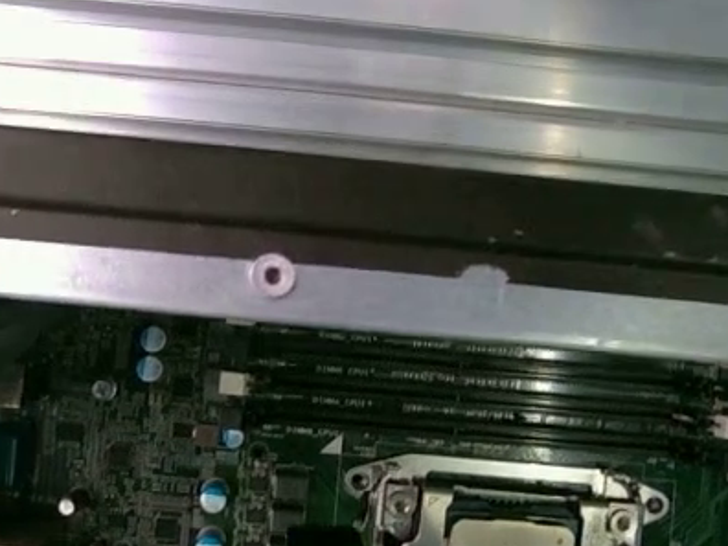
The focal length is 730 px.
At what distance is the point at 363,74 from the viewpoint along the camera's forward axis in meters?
0.26

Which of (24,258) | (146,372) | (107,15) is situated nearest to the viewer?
(24,258)

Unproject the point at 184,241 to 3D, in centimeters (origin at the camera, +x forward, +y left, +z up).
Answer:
(7.7, 1.9, 0.3)

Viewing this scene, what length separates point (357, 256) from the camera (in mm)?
80

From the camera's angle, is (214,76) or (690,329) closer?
(690,329)

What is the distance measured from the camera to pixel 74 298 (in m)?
0.08

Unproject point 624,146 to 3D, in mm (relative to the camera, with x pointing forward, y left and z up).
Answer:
(272, -92, 45)

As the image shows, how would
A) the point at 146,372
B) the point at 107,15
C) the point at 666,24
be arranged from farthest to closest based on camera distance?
the point at 666,24 > the point at 107,15 > the point at 146,372

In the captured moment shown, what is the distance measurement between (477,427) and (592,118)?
4.70 inches

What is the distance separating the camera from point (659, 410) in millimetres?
239

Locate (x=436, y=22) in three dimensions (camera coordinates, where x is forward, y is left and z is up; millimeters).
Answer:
(259, -25, 88)

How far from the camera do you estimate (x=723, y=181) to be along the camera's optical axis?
0.28 meters

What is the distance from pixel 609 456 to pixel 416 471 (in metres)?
0.06

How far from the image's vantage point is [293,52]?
25.4 cm

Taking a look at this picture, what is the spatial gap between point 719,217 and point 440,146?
18.5 cm

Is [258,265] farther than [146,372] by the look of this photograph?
No

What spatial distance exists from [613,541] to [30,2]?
0.26 meters

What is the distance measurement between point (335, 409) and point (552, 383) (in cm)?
6.8

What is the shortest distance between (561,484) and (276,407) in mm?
92

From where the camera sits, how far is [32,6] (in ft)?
0.79

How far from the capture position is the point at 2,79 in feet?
0.78

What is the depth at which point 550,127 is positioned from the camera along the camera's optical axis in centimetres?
26.8

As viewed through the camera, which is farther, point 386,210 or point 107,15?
point 107,15
